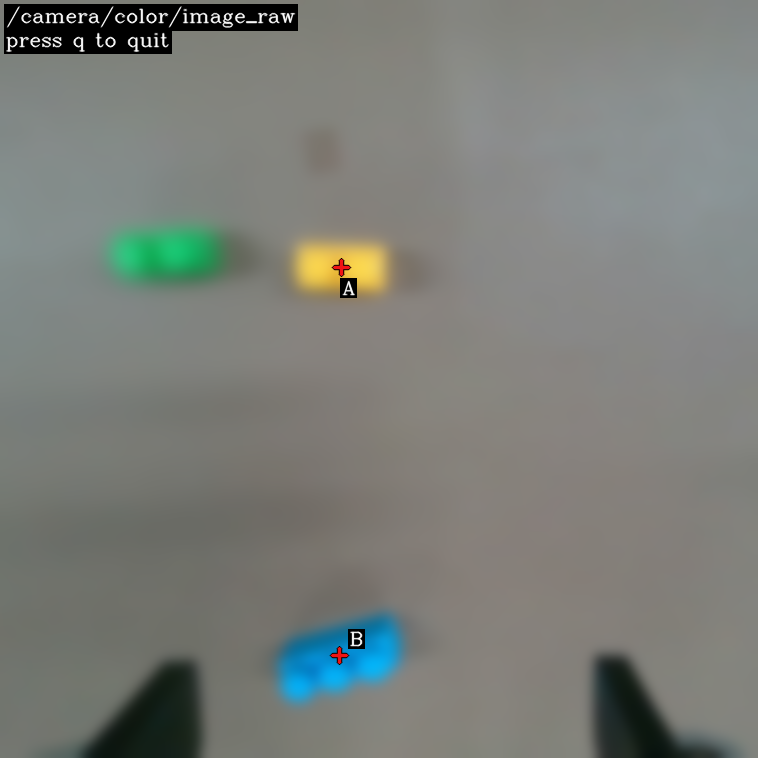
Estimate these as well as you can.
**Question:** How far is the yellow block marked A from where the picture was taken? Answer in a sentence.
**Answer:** That's 47.0 cm.

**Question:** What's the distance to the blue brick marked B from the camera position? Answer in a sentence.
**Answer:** That's 54.9 cm.

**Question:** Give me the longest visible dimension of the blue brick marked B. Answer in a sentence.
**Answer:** I'd guess 10.4 cm.

